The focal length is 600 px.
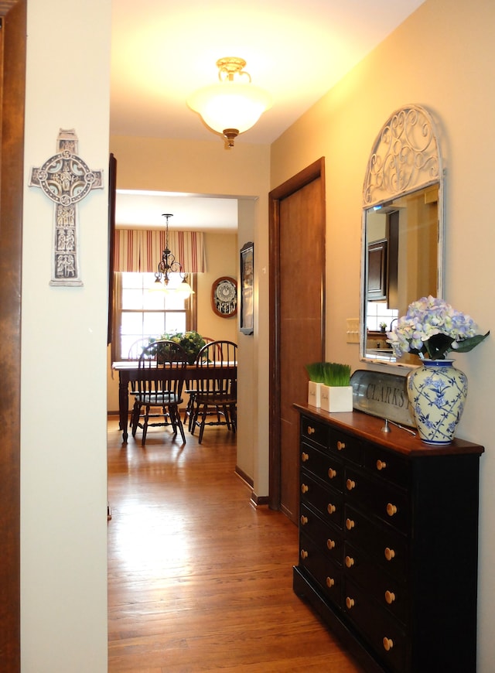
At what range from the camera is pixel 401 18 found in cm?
248

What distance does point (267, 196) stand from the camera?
433cm

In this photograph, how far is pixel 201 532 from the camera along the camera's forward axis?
12.2 ft

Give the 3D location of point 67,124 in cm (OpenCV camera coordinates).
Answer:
(-48, -57, 160)

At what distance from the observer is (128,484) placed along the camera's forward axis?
4809 mm

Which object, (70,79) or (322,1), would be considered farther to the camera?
(322,1)

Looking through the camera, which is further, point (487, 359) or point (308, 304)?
point (308, 304)

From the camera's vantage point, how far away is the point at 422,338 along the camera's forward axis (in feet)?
6.23

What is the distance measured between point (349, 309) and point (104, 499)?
1799 millimetres

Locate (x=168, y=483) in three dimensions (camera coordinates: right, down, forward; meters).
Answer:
(-0.65, 1.19, 4.85)

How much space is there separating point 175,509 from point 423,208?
2782 mm

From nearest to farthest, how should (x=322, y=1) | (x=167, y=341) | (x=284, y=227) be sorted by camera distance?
1. (x=322, y=1)
2. (x=284, y=227)
3. (x=167, y=341)

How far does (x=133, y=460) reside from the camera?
18.5 ft

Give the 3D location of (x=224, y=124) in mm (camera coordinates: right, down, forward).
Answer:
(-104, -961, 2705)

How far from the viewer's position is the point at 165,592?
9.53 ft

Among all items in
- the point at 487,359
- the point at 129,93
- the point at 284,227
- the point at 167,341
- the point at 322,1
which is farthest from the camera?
the point at 167,341

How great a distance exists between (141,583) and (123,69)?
2.61 meters

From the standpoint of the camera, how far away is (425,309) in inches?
75.9

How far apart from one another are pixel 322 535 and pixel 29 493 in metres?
1.42

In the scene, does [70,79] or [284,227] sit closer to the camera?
[70,79]

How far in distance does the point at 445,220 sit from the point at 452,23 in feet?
2.31

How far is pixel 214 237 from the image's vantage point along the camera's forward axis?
891cm

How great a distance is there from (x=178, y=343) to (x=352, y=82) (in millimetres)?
4589
